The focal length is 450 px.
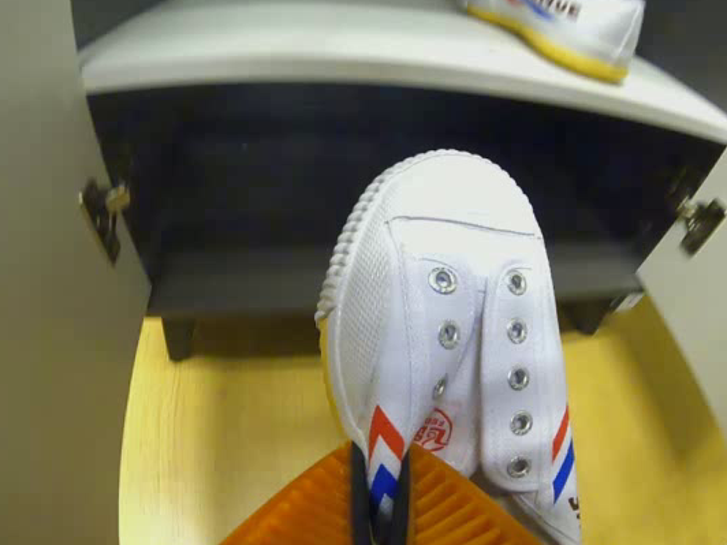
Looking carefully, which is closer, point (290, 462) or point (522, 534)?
point (522, 534)

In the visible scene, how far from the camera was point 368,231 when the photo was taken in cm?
12.6

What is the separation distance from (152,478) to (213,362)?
12.2 centimetres

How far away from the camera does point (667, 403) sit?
0.36 meters

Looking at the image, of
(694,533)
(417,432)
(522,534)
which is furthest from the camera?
(694,533)

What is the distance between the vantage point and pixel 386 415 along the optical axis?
11.8 cm

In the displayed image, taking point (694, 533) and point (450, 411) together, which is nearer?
point (450, 411)

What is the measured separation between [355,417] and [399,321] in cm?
3.4

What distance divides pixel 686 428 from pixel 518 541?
41.8 cm

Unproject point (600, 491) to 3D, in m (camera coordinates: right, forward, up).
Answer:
(0.203, 0.294, -0.217)

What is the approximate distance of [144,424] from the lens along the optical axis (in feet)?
0.97

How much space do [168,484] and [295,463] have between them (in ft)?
0.33

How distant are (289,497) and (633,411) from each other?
39.4 cm

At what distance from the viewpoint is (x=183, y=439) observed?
0.961 feet

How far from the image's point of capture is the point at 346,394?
0.12 meters

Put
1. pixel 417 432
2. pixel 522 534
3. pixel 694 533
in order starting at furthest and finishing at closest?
pixel 694 533 > pixel 417 432 > pixel 522 534

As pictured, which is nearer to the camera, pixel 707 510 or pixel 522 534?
pixel 522 534

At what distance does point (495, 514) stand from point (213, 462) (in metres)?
0.26

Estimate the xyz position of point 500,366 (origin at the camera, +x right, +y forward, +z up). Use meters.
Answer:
(0.042, 0.127, -0.033)

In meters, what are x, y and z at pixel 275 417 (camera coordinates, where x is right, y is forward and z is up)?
(-0.069, 0.318, -0.128)

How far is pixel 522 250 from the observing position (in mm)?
134

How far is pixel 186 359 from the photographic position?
13.24 inches

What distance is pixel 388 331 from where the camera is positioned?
12.1 cm
